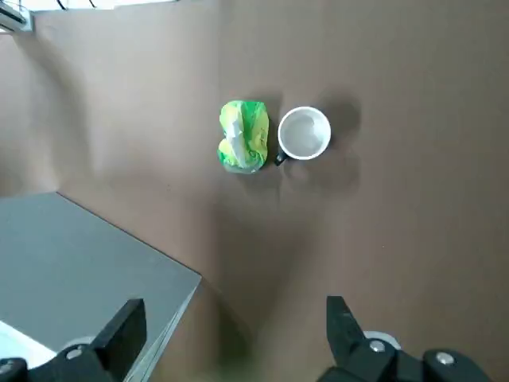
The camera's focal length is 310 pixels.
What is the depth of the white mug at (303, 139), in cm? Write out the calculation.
Real size: about 10.5 cm
Edges: (302, 159), (306, 106)
Size in the image = sqrt((306 - 302)^2 + (159 - 106)^2) = 53 px
Depth = focal length * real size / size in the image = 310 * 10.5 / 53 = 61.4 cm
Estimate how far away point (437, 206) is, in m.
0.627
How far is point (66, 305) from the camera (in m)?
0.421
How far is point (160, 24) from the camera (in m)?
0.646
